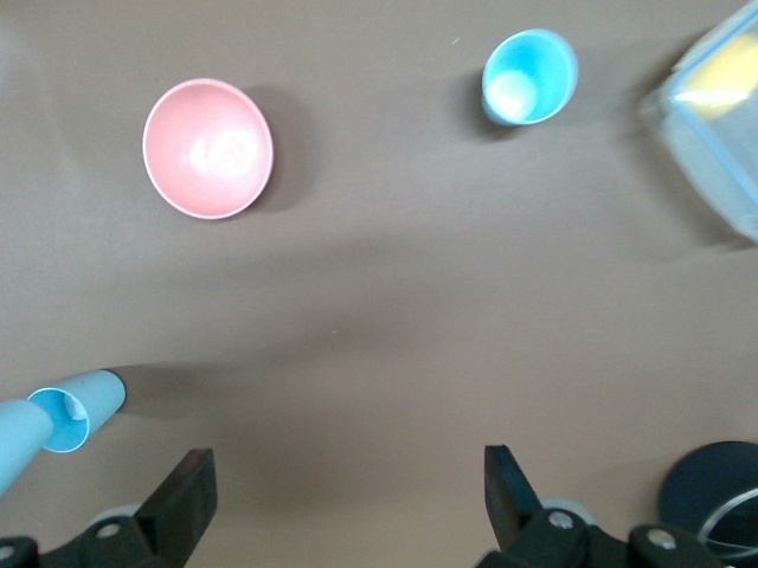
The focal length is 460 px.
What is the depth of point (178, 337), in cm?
55.6
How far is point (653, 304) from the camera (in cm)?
50.2
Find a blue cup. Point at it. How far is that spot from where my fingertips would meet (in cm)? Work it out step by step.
Where the fingertips would meet: pixel (351, 452), depth ~ 16.4 cm
Blue cup: pixel (530, 73), depth ~ 45.5 cm
Ahead = object depth - fingertip depth = 45.5 - 16.4 = 29.1 cm
Right of the fingertips ~ 15.9 cm
Down from the fingertips ~ -27.2 cm
Straight-line distance = sqrt(ahead**2 + right**2 + down**2) = sqrt(29.1**2 + 15.9**2 + (-27.2)**2) = 42.9 cm
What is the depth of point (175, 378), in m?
0.57
